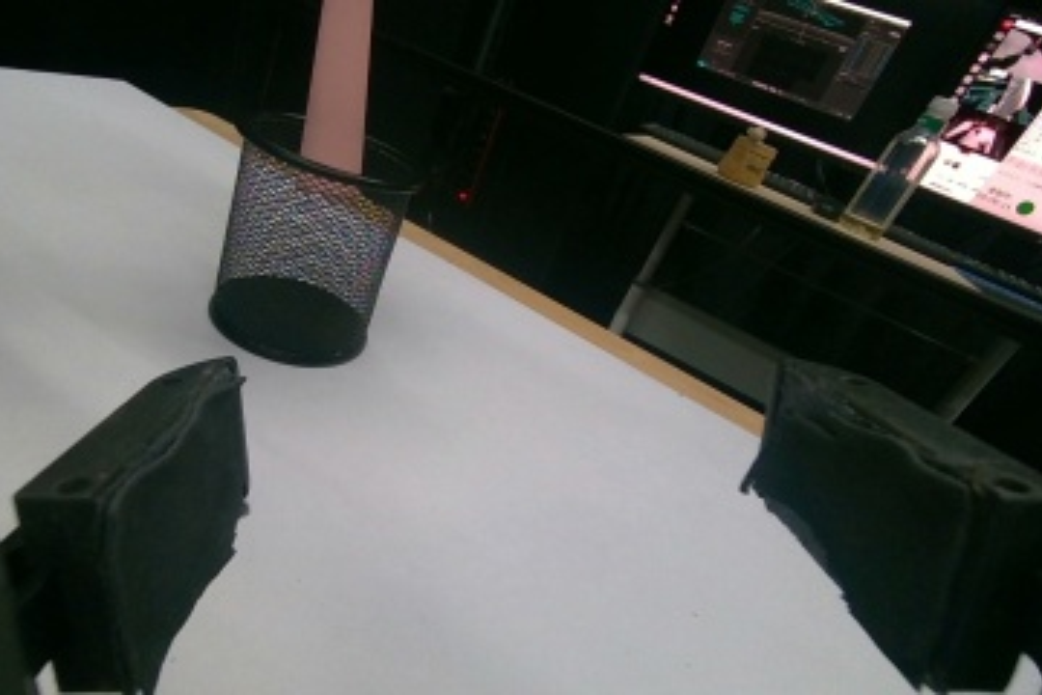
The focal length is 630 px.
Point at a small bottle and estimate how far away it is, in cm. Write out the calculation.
Location: (901, 166)
Opposite edges: (883, 152), (921, 177)
Apparent span = sqrt((921 - 883)**2 + (177 - 152)**2) = 45 px
Real span ~ 7.9 cm
Distance = focal length * real span / apparent span = 630 * 7.9 / 45 = 110.6 cm
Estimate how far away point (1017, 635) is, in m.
0.062
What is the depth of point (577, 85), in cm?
167.4
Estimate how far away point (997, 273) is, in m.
1.253
